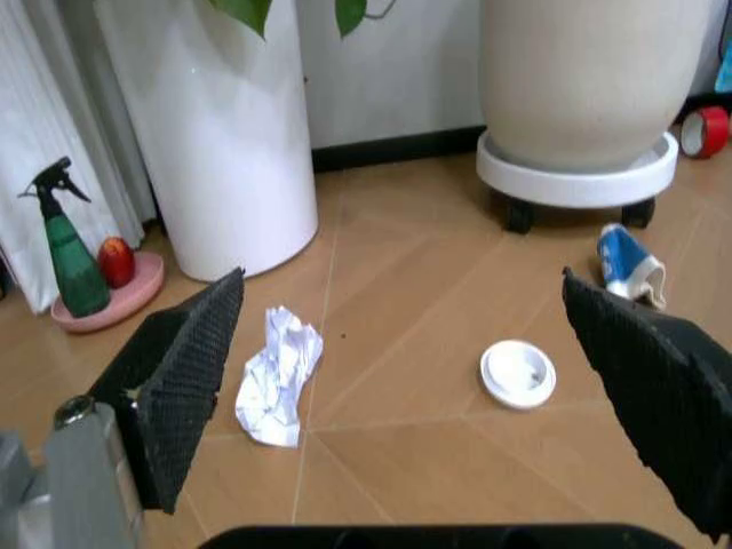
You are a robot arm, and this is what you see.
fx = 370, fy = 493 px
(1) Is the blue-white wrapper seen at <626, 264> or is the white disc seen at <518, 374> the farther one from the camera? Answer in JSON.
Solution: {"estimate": "blue-white wrapper"}
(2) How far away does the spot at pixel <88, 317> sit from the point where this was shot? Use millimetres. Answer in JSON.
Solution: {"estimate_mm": 700}
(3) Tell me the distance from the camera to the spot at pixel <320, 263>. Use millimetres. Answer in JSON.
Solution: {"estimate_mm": 796}
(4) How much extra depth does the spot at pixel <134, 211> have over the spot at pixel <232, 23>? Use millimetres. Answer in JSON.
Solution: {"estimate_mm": 342}
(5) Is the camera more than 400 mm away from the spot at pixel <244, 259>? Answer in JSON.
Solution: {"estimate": true}
